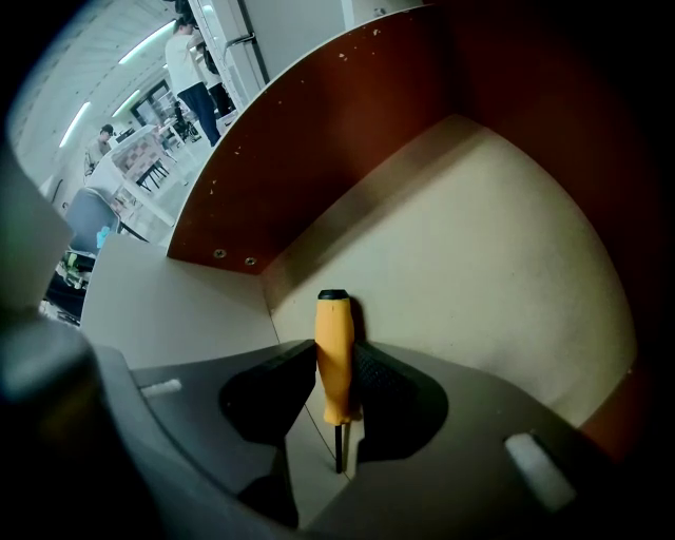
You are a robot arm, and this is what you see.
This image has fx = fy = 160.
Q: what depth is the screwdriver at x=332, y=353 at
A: It's 9.9cm away.
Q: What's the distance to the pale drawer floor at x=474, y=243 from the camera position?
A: The camera is 8.2cm from the pale drawer floor at x=474, y=243.
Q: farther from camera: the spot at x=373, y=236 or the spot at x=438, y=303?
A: I think the spot at x=373, y=236.
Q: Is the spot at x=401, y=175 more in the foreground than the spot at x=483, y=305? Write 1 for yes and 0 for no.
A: 0
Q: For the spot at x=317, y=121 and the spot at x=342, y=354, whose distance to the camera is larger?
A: That's the spot at x=342, y=354.
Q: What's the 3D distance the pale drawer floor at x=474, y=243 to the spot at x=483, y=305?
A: It's about 3.9cm.
